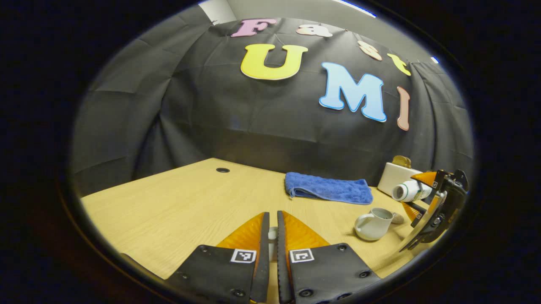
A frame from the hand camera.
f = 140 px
<question>What's the distance to the pale wood worktop at x=177, y=207 from the camera position?</question>
<answer>20 centimeters</answer>
<question>Any blue towel in view? Answer yes or no.</question>
<answer>yes</answer>
<question>Distance of the spot at x=166, y=120 relative to the spot at x=176, y=103?</question>
<answer>11 centimeters</answer>
<question>The spot at x=205, y=154 closer than 30 centimeters to the lens? Answer yes or no.</question>
<answer>no</answer>
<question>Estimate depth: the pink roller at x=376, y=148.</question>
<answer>The camera can't see the pink roller from here.</answer>
